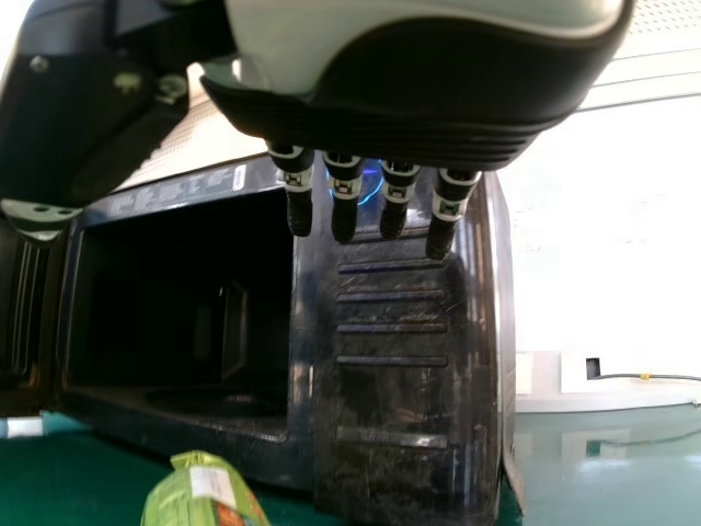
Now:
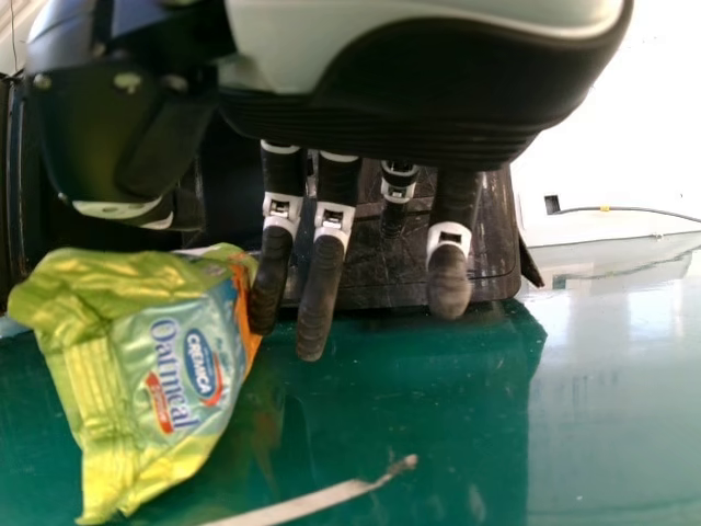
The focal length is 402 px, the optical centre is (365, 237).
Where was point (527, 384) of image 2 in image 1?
out of view
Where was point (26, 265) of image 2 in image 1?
[68, 380]
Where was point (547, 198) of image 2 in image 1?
[588, 361]
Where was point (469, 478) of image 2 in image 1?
out of view
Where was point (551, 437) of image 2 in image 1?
out of view
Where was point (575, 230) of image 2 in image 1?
[614, 397]
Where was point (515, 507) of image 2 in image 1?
out of view
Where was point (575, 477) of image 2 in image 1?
out of view
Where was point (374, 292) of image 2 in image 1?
[354, 506]
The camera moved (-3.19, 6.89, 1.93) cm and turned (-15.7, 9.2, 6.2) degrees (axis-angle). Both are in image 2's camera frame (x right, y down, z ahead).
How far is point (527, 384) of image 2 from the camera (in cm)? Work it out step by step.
Same point in image 1: out of view, so can't triangulate
Depth by eye ≈ 11.9 cm
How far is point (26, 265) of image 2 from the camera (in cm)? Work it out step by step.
Same point in image 1: (68, 380)
Lens distortion: too large to triangulate
Depth by eye ≈ 29.8 cm
